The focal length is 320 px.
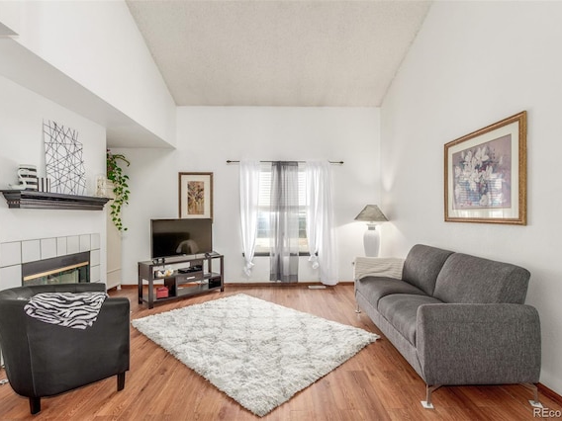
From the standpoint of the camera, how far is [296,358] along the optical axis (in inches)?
104

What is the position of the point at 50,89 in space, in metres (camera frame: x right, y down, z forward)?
(-1.97, -1.04, 2.73)

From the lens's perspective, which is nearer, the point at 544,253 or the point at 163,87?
the point at 544,253

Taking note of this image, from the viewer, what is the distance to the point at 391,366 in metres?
2.58

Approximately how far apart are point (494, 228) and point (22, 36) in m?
3.68

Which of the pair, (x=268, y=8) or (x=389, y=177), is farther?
(x=389, y=177)

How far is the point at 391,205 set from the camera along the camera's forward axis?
15.9 ft

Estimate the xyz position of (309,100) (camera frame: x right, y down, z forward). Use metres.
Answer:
(0.45, -1.77, 5.12)

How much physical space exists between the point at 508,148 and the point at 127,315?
3.11 metres

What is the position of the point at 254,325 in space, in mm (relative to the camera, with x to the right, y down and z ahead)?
(-279, 1233, 3410)

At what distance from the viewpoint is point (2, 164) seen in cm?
252

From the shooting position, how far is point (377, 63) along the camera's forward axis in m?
4.45

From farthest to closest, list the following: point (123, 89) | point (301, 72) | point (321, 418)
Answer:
point (301, 72)
point (123, 89)
point (321, 418)

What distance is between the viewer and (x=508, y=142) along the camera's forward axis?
2517 millimetres

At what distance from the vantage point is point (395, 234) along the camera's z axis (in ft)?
15.5

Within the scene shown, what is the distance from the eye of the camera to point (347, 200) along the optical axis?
528cm

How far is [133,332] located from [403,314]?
8.65 ft

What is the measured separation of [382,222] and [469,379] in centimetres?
327

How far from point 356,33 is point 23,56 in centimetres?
345

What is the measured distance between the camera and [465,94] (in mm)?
3068

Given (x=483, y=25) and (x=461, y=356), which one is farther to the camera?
(x=483, y=25)

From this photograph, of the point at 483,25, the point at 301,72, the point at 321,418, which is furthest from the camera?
the point at 301,72

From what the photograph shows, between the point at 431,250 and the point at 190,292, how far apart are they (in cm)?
318
